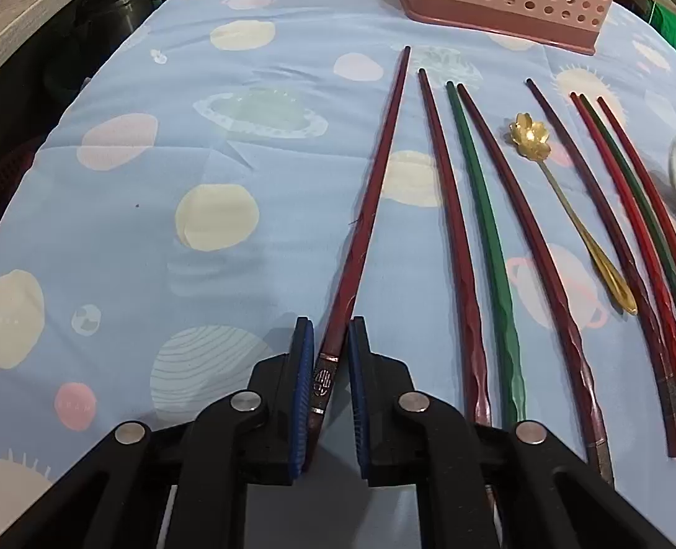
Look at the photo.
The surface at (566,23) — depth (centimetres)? 22.3 centimetres
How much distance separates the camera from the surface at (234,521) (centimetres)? 4.8 centimetres
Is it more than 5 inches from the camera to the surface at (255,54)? Yes
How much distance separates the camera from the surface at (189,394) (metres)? 0.118 metres
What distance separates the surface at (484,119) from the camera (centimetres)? 18.7 centimetres
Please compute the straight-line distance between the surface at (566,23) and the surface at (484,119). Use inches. 6.5 inches
